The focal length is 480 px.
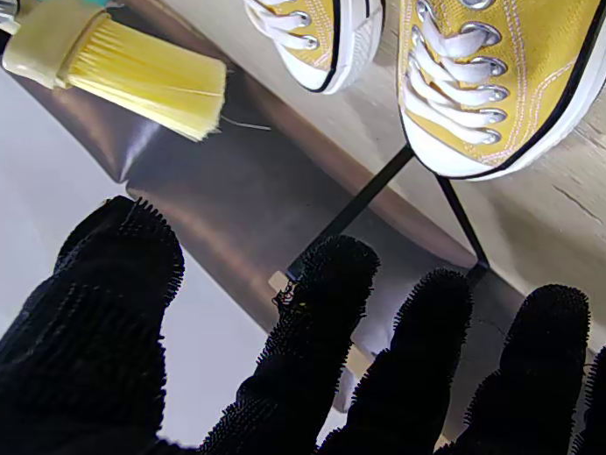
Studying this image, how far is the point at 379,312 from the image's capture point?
1.717ft

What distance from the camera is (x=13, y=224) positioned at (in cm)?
62.1

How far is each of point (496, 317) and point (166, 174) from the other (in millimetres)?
429

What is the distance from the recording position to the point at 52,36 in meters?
0.20

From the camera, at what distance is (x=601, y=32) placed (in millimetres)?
134

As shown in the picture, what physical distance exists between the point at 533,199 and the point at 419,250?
0.730 feet

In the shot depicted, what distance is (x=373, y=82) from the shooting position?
1.169 ft

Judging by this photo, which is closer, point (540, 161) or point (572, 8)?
point (572, 8)

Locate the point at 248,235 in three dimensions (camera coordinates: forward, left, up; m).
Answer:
(0.576, 0.064, -0.009)

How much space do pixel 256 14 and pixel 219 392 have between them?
41.3cm

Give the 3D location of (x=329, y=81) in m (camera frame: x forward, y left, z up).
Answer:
(0.302, -0.017, 0.093)

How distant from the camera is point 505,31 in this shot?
13.0cm

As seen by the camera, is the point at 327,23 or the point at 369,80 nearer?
the point at 327,23

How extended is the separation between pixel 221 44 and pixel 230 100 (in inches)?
2.91

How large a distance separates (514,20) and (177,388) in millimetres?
523

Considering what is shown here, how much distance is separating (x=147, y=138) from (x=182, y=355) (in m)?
0.28

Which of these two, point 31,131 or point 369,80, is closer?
point 369,80

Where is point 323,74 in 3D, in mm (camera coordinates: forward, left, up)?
(295, -13, 95)

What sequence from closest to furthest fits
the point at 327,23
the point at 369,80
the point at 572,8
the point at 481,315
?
the point at 572,8 → the point at 327,23 → the point at 369,80 → the point at 481,315

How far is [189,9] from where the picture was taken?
2.018 ft

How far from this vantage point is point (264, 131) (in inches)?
23.79

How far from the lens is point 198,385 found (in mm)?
546

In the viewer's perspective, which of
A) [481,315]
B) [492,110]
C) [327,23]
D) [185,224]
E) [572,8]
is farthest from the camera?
[185,224]
